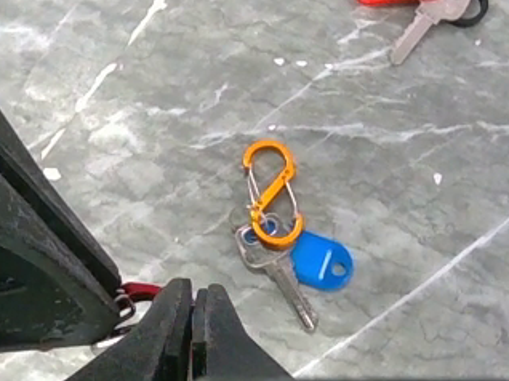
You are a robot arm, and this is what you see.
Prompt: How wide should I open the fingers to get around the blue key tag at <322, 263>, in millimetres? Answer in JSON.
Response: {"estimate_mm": 27}

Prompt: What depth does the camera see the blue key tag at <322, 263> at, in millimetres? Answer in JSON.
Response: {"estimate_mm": 275}

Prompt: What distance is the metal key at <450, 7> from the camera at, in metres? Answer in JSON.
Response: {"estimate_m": 0.304}

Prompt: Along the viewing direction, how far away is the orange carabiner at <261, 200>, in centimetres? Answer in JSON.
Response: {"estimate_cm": 27.8}

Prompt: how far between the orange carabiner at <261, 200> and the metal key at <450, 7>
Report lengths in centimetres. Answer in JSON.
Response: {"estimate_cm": 13.6}

